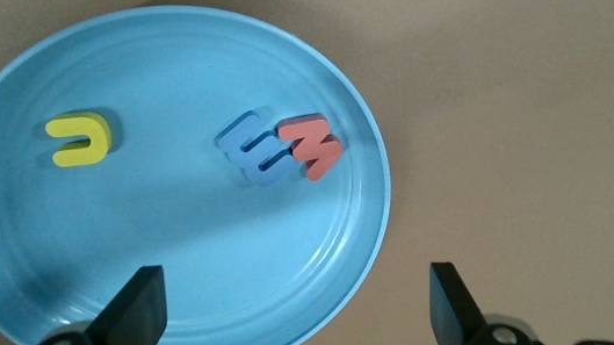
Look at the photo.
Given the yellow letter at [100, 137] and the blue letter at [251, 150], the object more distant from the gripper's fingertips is the yellow letter.
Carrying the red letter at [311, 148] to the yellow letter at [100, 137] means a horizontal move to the left in the frame.
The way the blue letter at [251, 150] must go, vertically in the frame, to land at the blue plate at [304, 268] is down.
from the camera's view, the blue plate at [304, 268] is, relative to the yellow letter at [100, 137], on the right.
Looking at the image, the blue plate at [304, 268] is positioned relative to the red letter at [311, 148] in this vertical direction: down.
